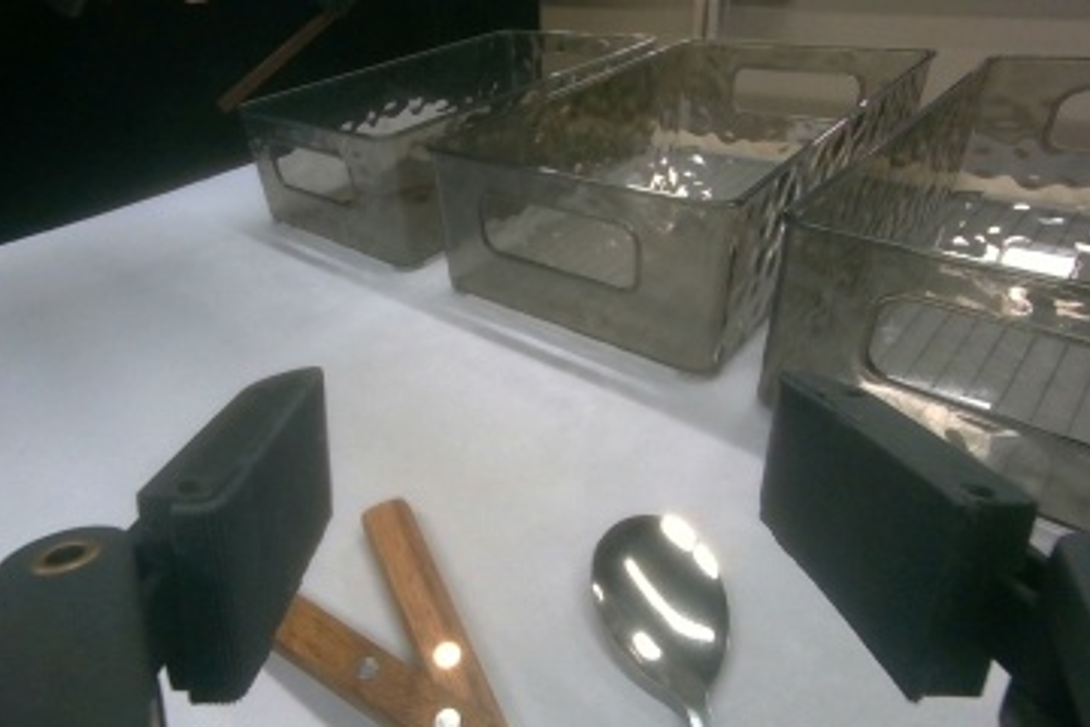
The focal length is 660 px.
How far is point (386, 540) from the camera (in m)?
0.205
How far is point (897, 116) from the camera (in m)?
0.351
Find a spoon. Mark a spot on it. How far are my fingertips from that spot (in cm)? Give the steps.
Where the fingertips would meet: pixel (538, 402), depth ≈ 11.2 cm
Spoon: pixel (655, 567), depth ≈ 18.8 cm
Forward = object depth − fingertip depth = 18.8 − 11.2 = 7.6 cm
Right of the fingertips ≈ 4.0 cm
Down from the fingertips ≈ 5.2 cm
Straight-line distance = √(forward² + right² + down²) = √(7.6² + 4.0² + 5.2²) = 10.0 cm
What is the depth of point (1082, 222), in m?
0.352
